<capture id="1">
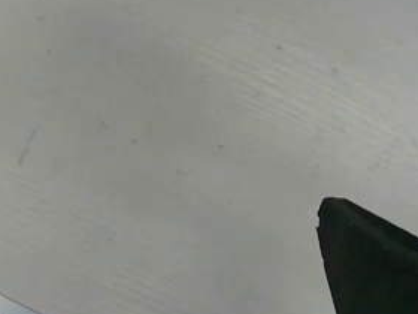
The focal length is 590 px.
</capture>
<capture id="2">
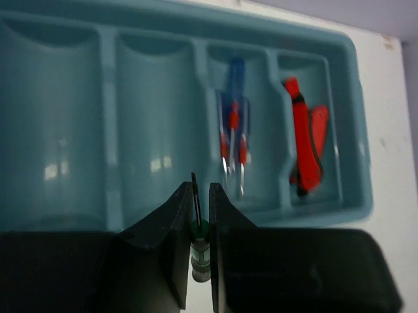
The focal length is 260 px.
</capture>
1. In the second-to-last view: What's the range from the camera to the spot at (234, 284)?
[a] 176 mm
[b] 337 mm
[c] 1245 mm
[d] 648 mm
b
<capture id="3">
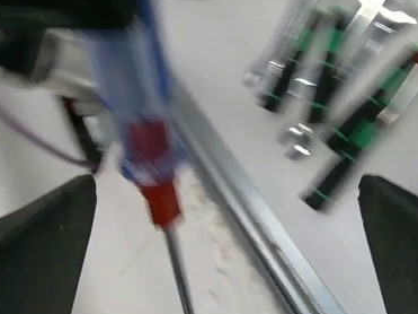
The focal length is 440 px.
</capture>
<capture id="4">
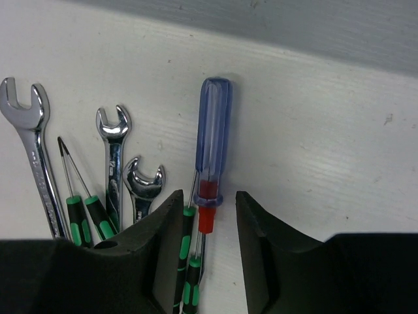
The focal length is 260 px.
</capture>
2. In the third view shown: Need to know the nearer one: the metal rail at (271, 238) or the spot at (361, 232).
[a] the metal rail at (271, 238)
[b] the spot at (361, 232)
b
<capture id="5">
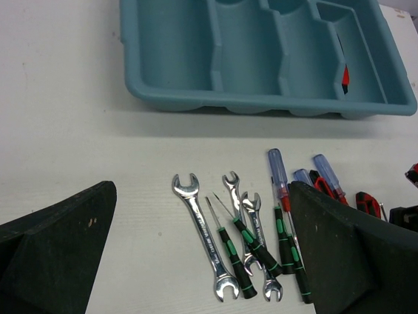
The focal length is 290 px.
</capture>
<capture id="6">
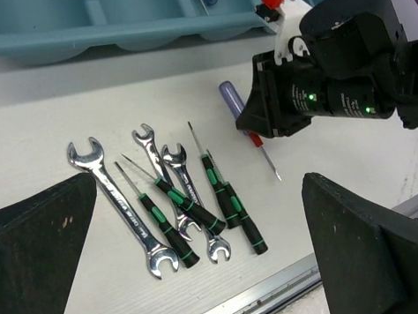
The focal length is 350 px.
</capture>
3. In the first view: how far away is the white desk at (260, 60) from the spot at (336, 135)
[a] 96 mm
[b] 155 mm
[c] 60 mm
c
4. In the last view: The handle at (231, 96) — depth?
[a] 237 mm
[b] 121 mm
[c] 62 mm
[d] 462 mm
d
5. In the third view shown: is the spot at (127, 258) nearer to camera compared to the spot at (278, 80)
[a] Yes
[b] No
b
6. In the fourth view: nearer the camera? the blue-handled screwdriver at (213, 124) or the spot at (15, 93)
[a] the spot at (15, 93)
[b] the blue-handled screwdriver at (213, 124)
b
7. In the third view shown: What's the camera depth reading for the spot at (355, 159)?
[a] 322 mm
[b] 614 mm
a
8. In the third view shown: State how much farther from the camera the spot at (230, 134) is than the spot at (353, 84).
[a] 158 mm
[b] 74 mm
b
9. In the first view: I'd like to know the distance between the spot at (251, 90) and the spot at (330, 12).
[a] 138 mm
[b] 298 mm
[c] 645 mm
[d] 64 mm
d
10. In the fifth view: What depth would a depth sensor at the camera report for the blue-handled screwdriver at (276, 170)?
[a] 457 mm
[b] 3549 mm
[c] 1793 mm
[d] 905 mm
a
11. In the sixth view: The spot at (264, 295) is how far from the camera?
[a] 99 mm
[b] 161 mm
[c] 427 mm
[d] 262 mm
c
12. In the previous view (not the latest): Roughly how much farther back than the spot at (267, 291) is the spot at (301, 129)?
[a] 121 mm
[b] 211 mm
a
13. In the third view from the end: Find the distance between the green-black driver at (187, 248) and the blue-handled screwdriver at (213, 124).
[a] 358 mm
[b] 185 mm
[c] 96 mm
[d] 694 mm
c
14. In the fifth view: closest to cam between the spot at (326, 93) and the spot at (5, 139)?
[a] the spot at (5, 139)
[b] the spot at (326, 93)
a
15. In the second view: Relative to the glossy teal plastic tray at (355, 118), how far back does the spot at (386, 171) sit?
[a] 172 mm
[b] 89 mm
a
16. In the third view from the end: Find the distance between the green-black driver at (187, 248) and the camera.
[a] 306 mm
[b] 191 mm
b
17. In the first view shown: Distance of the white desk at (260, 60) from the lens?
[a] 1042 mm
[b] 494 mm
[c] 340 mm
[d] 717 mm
c
